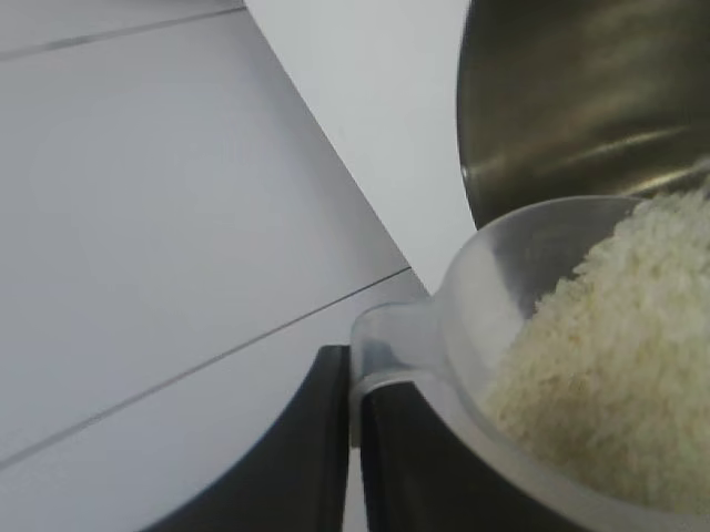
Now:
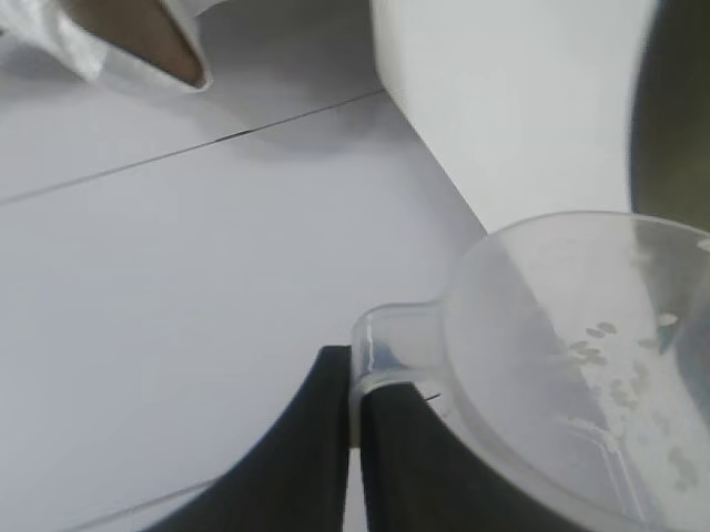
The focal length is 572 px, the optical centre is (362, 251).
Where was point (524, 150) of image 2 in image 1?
[372, 66]
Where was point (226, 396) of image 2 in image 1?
[61, 324]
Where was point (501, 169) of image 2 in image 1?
[351, 86]
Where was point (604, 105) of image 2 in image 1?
[444, 21]
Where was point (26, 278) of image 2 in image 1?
out of view
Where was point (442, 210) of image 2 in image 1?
[295, 132]
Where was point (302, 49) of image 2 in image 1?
out of view
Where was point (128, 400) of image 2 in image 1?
out of view
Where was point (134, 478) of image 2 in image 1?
out of view
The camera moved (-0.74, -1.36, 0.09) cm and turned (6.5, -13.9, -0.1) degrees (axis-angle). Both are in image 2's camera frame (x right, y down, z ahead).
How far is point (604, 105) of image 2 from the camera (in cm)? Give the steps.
Same point in image 1: (444, 21)
Lens distortion: small
With the camera's turn undone = (444, 21) rotated by (-6.5, 13.9, 0.1) degrees = (588, 81)
Parallax in y = 81 - 105 = -24 px
Pixels from centre = 81 - 251 = -170 px
Depth = (focal length · move down - pixels from centre · move ahead) / parallax = (572 · (-1.36) - (-170) · 0.09) / (-24) = (-777.92 - (-15.3)) / (-24) = -762.62 / (-24) = 31.8 cm
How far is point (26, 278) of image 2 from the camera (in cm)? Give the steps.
Same point in image 1: out of view, so can't triangulate
Depth by eye ≈ 65.2 cm
